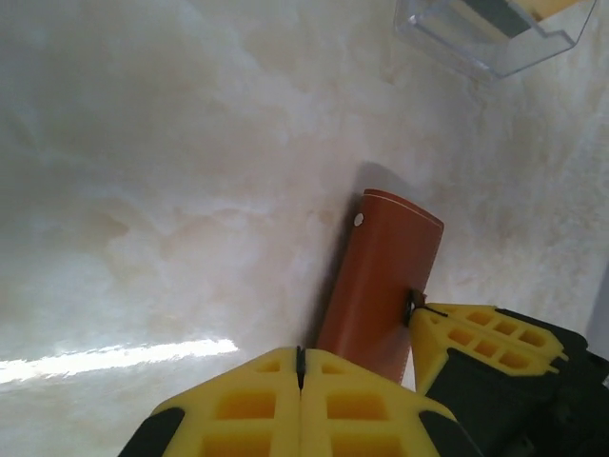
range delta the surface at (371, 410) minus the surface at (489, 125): -189 mm
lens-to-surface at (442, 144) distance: 228 mm
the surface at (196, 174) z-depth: 135 mm
